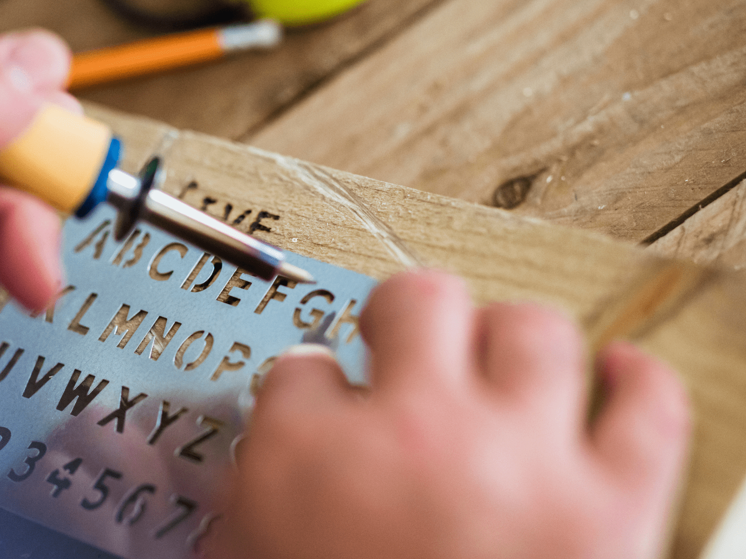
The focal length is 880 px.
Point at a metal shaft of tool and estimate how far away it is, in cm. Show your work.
Location: (203, 230)
Opposite edges: (108, 182), (311, 282)
Size in pixels = √((311 − 108)² + (282 − 182)²) = 226 px
Actual size ≈ 5.4 cm
Distance from the camera = focal length × actual size / size in pixels = 880 × 5.4 / 226 = 21.0 cm
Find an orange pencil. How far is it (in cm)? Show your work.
Location: (169, 53)
Opposite edges: (71, 73), (280, 29)
Size in pixels = √((280 − 71)² + (73 − 29)²) = 214 px
Actual size ≈ 7.9 cm
Distance from the camera = focal length × actual size / size in pixels = 880 × 7.9 / 214 = 32.5 cm
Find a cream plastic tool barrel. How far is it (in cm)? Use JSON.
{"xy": [55, 158], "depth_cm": 18.8}
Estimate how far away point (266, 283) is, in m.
0.225
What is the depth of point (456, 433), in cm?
16.1
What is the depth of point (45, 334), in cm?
23.4
